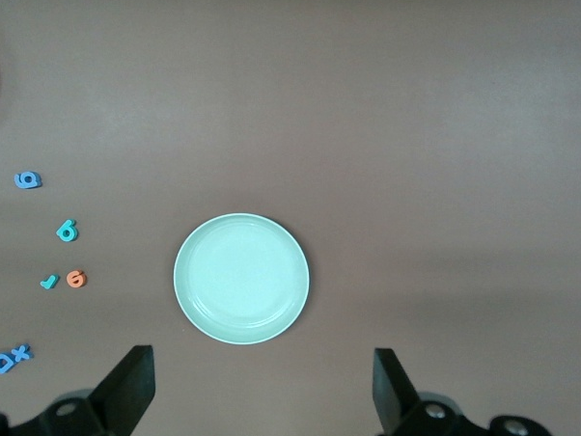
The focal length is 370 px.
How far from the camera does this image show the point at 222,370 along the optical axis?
0.592 m

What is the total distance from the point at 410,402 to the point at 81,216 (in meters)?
0.580

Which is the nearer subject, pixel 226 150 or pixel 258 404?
pixel 226 150

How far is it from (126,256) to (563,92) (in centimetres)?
67.9

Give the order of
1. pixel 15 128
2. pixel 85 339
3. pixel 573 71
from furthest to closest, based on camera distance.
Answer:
1. pixel 85 339
2. pixel 15 128
3. pixel 573 71

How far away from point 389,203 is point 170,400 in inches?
18.52

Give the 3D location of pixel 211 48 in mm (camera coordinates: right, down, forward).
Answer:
(-111, -240, 528)

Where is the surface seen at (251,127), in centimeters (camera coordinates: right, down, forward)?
(-5.6, -13.0, 54.1)

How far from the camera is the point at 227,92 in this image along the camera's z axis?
535 mm

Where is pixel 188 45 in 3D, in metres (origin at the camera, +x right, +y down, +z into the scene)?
(-0.144, -0.245, 0.529)

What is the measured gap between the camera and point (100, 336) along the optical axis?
23.30 inches

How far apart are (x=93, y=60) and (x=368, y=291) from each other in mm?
528

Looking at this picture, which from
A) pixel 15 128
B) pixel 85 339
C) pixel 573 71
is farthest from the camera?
pixel 85 339

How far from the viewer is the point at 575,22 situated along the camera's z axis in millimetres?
508

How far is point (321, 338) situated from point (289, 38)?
0.446m

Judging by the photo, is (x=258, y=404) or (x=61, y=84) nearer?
(x=61, y=84)

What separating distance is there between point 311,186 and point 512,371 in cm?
42.8

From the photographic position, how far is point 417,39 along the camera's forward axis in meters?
0.517

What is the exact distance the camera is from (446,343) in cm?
57.3

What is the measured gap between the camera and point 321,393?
0.591 meters

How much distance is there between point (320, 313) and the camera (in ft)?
1.882

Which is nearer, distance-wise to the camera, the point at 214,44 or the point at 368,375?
the point at 214,44

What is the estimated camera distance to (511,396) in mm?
580
